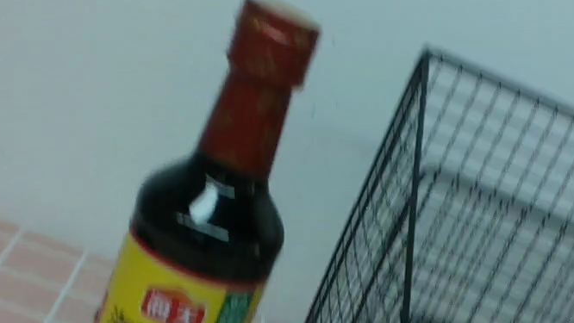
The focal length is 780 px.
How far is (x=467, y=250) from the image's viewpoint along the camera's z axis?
57.6 cm

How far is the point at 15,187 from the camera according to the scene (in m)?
0.585

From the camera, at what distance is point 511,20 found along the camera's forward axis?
1.750 feet

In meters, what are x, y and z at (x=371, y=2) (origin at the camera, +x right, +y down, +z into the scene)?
(0.057, -0.107, 0.535)

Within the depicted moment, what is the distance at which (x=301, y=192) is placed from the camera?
0.578 m

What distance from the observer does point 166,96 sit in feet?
1.851

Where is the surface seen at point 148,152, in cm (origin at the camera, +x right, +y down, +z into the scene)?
(-10.1, -0.6, 57.5)

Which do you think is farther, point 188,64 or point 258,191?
point 188,64

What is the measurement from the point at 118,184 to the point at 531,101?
304 mm

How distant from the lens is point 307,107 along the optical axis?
56.1cm

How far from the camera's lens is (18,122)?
1.877ft

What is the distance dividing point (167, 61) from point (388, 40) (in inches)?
6.09

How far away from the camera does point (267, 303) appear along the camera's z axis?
602 mm

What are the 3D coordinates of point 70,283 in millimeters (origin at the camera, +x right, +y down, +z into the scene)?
(-168, 96, 609)

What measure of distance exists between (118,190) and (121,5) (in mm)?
133

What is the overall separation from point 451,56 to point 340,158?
0.106 m

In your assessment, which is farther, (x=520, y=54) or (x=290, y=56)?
(x=520, y=54)

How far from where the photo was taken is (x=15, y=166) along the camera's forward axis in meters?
0.581

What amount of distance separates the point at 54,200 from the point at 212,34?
0.172 meters

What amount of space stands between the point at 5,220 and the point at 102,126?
0.107 m

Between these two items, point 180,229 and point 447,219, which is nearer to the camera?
point 180,229
